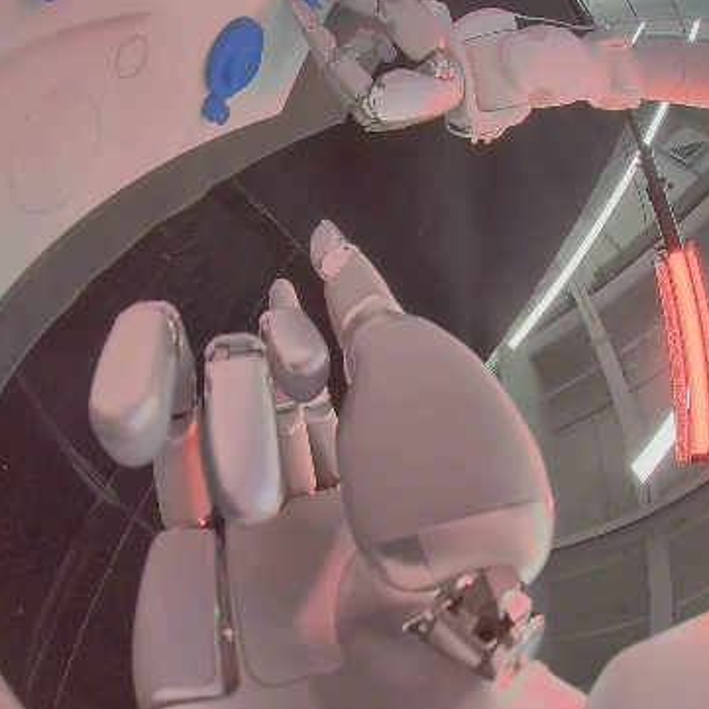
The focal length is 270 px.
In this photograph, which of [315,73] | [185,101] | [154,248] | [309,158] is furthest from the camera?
[309,158]

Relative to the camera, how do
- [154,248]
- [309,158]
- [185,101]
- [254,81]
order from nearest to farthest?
1. [185,101]
2. [254,81]
3. [154,248]
4. [309,158]

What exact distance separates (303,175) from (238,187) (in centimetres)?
20.6

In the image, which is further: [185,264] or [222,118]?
[185,264]

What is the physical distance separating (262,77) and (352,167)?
0.585 meters

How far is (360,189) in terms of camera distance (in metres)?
0.783

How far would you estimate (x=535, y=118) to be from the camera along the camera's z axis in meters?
0.615

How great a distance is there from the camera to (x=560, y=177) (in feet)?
2.353

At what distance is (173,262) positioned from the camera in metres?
0.565

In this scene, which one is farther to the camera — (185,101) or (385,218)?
(385,218)

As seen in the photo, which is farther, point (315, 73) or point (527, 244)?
point (527, 244)

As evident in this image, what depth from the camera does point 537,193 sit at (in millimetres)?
762

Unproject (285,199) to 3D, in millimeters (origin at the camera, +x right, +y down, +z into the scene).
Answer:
(-223, -394, 770)

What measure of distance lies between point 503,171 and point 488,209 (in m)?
0.123

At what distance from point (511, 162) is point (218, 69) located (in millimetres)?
928

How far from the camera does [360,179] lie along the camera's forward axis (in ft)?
2.509

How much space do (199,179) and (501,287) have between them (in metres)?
1.100

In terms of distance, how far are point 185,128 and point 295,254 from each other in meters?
0.663

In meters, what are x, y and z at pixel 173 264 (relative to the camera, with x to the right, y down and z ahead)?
(-0.460, -0.175, 0.564)

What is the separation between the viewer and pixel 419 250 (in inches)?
35.74

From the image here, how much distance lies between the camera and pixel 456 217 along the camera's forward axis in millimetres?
834

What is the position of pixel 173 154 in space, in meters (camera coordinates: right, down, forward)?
(-0.164, -0.139, 0.176)

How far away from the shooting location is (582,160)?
26.12 inches
